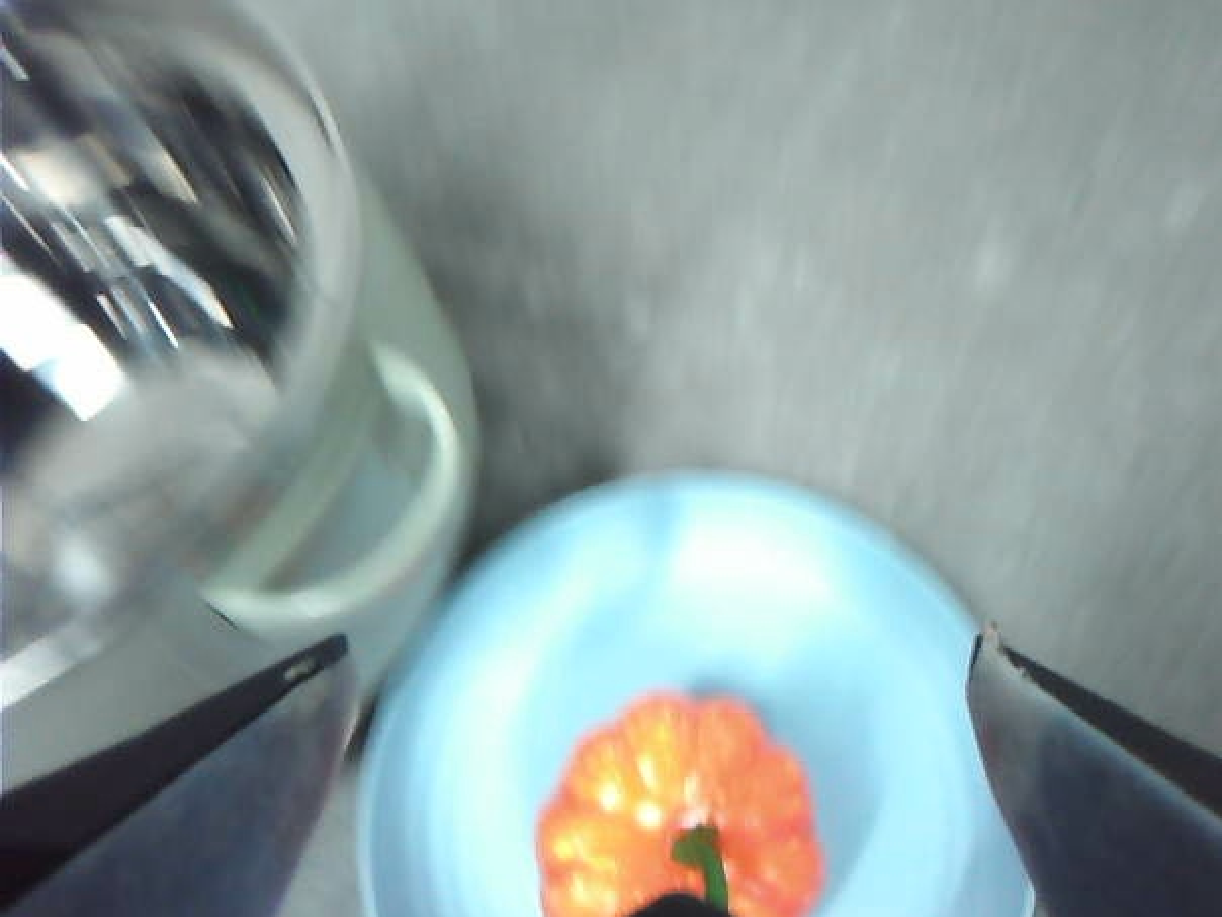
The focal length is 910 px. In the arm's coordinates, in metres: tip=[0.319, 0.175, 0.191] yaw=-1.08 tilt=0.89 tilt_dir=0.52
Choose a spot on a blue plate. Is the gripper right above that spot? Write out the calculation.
Blue plate: pixel (735, 586)
Spot straight below the gripper: (674, 811)
Offset right in the picture ≈ 0.020 m
Offset up in the picture ≈ 0.084 m
Picture right, in the arm's axes = (cos(yaw), sin(yaw)) = (cos(-1.08), sin(-1.08)) = (0.471, -0.882)
Picture up, in the arm's axes = (-sin(yaw), cos(yaw)) = (0.882, 0.471)
Move = offset right × picture right + offset up × picture up = 0.020 × (0.471, -0.882) + 0.084 × (0.882, 0.471) = (0.084, 0.022) m
Goal = tip + move = (0.319, 0.175) + (0.084, 0.022) = (0.403, 0.197) m
Length of the move = √(0.084² + 0.022²) = 0.087 m
Lined up (within 0.02 m)? 0.087 ≥ 0.02, so no
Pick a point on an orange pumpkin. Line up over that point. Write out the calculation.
Orange pumpkin: pixel (676, 798)
Spot straight below the gripper: (674, 811)
Offset right in the picture ≈ 0.001 m
Offset up in the picture ≈ 0.003 m
Picture right, in the arm's axes = (cos(yaw), sin(yaw)) = (cos(-1.08), sin(-1.08)) = (0.471, -0.882)
Picture up, in the arm's axes = (-sin(yaw), cos(yaw)) = (0.882, 0.471)
Move = offset right × picture right + offset up × picture up = 0.001 × (0.471, -0.882) + 0.003 × (0.882, 0.471) = (0.003, 0.001) m
Goal = tip + move = (0.319, 0.175) + (0.003, 0.001) = (0.322, 0.176) m
Length of the move = √(0.003² + 0.001²) = 0.003 m
Lined up to begin with (within 0.02 m)? 0.003 < 0.02, so yes
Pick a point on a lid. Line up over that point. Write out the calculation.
Lid: pixel (177, 207)
Spot straight below the gripper: (674, 811)
Offset right in the picture ≈ -0.173 m
Offset up in the picture ≈ 0.198 m
Picture right, in the arm's axes = (cos(yaw), sin(yaw)) = (cos(-1.08), sin(-1.08)) = (0.471, -0.882)
Picture up, in the arm's axes = (-sin(yaw), cos(yaw)) = (0.882, 0.471)
Move = offset right × picture right + offset up × picture up = -0.173 × (0.471, -0.882) + 0.198 × (0.882, 0.471) = (0.093, 0.246) m
Goal = tip + move = (0.319, 0.175) + (0.093, 0.246) = (0.412, 0.421) m
Length of the move = √(0.093² + 0.246²) = 0.263 m
Lined up to begin with (within 0.02 m)? 0.263 ≥ 0.02, so no
